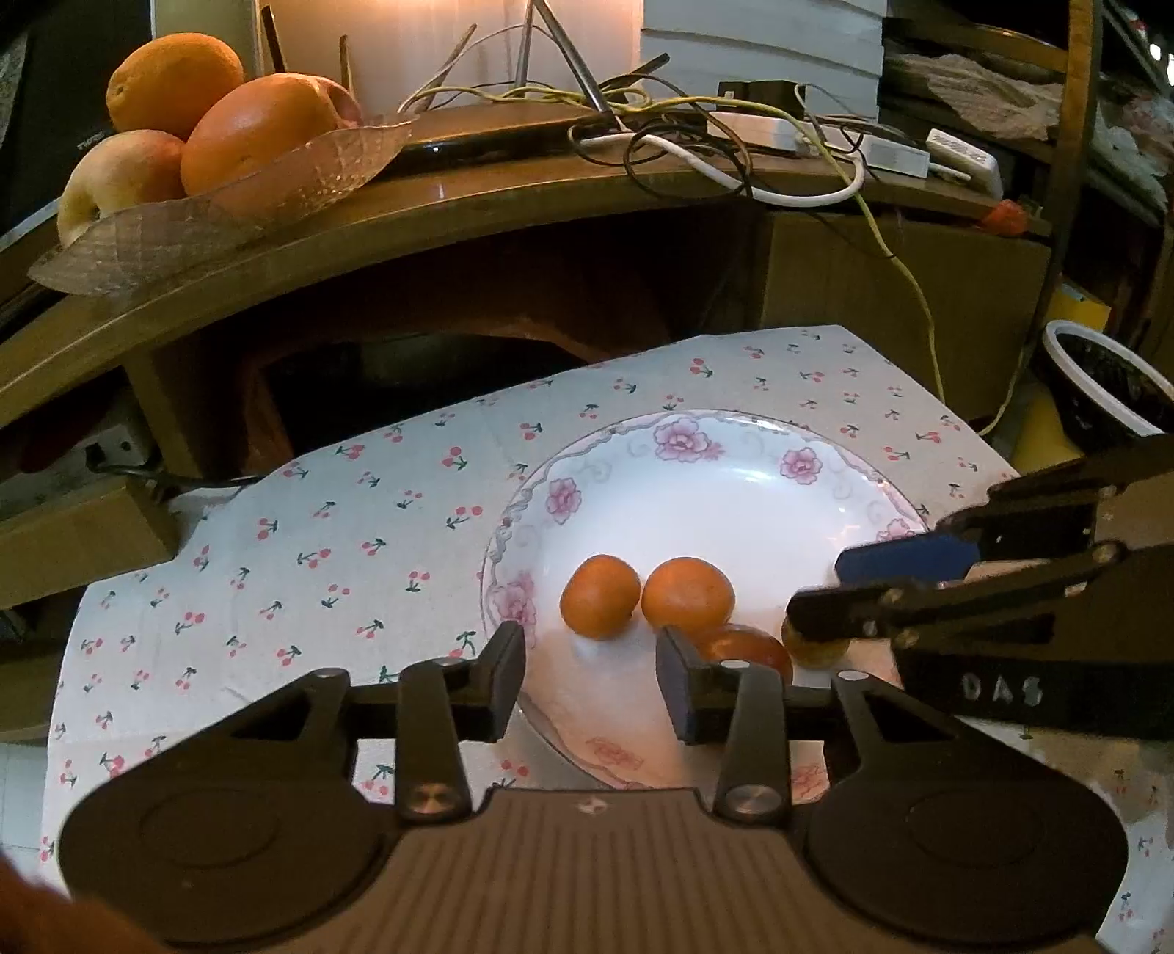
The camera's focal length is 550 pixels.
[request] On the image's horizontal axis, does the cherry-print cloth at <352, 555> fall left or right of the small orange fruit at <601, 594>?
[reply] left
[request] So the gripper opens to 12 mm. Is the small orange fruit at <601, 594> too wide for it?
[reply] Yep.
